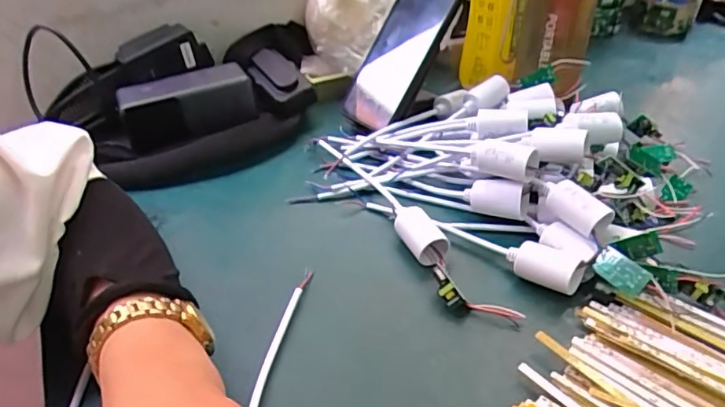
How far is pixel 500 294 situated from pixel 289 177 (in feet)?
0.747

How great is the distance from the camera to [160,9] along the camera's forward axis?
0.591 m

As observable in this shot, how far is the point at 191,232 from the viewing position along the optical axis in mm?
479

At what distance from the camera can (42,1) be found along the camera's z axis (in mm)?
529

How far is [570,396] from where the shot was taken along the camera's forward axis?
0.328 metres

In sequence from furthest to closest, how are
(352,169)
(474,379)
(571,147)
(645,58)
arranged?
1. (645,58)
2. (352,169)
3. (571,147)
4. (474,379)

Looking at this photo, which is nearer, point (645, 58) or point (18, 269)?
point (18, 269)

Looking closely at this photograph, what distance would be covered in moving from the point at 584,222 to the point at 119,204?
33.5cm

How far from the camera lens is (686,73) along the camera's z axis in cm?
74.8

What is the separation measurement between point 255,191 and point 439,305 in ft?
0.692

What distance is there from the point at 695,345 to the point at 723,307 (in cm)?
4.8

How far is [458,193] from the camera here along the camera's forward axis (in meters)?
0.484

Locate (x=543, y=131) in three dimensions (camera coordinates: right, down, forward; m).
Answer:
(0.155, -0.061, 0.465)

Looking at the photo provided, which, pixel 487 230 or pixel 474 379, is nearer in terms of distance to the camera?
pixel 474 379

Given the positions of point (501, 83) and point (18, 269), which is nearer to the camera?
point (18, 269)

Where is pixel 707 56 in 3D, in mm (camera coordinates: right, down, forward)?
(486, -208, 768)

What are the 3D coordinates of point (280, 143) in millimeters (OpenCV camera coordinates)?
(-86, -63, 569)

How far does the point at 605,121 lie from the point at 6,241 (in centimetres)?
45.4

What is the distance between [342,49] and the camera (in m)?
0.619

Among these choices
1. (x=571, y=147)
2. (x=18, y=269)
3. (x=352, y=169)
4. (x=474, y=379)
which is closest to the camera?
(x=18, y=269)

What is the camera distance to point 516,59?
63.8 cm

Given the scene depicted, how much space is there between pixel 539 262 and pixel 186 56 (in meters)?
0.410

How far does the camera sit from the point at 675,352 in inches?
13.67
